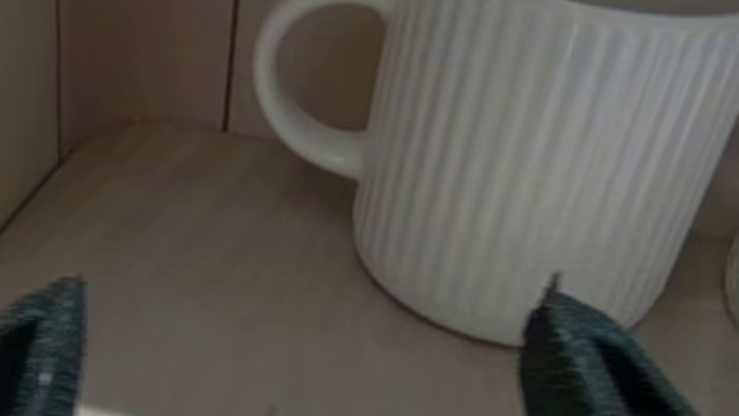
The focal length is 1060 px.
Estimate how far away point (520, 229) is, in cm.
27.1
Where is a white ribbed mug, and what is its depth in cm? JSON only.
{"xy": [582, 15], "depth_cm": 23.8}
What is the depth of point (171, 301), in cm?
29.3
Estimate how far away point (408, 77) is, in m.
0.276
